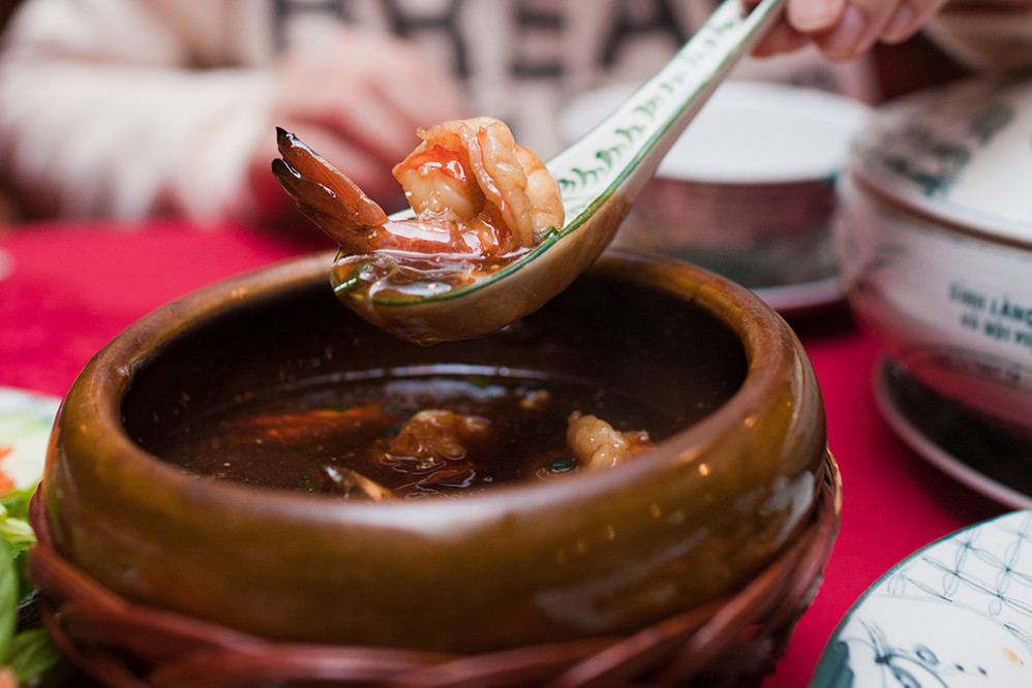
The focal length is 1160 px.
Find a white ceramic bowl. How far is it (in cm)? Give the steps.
Location: (745, 184)
Endpoints: (565, 134), (833, 205)
Span in the image = √((833 - 565)² + (205 - 134)²) = 277 px
Real span ≈ 11.3 cm
Distance from the camera = focal length × real span / span in the image = 1160 × 11.3 / 277 = 47.3 cm
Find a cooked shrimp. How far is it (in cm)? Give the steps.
Location: (439, 191)
Endpoints: (280, 183), (559, 197)
Span in the image = √((559 - 280)² + (197 - 183)²) = 279 px
Real span ≈ 7.0 cm
Distance from the camera = focal length × real span / span in the image = 1160 × 7.0 / 279 = 29.1 cm
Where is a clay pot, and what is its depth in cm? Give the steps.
Location: (475, 538)
Endpoints: (40, 489), (822, 451)
Span in the image = √((822 - 40)² + (489 - 451)²) = 783 px
Real span ≈ 15.2 cm
Distance from the camera = focal length × real span / span in the image = 1160 × 15.2 / 783 = 22.5 cm
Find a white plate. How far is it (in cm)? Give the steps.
Location: (746, 132)
Endpoints: (559, 123), (860, 129)
Span in the image = √((860 - 559)² + (129 - 123)²) = 301 px
Real span ≈ 14.7 cm
Distance from the camera = focal length × real span / span in the image = 1160 × 14.7 / 301 = 56.7 cm
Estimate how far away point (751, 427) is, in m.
0.231
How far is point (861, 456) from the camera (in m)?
0.364
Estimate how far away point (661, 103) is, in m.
0.334
